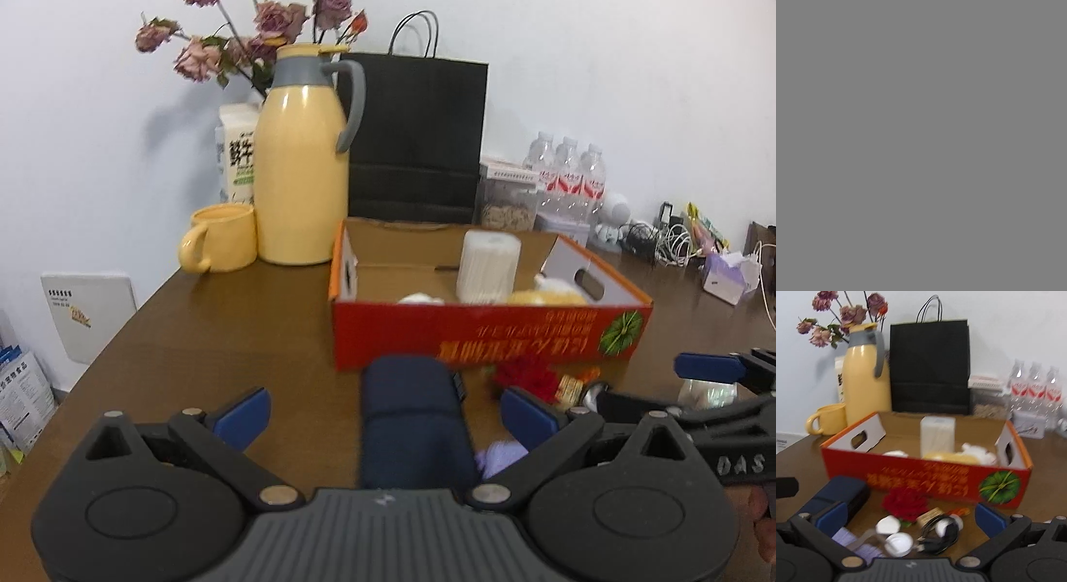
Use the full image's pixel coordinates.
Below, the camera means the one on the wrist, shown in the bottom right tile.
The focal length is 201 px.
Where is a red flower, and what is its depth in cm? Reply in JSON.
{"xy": [906, 502], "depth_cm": 25.1}
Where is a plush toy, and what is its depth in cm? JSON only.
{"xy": [965, 457], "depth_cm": 29.1}
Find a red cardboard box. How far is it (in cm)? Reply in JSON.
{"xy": [925, 474], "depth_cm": 27.4}
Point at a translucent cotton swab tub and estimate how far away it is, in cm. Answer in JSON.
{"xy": [937, 432], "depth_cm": 37.3}
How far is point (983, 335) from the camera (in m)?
0.547
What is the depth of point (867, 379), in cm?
49.0
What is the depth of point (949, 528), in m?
0.220
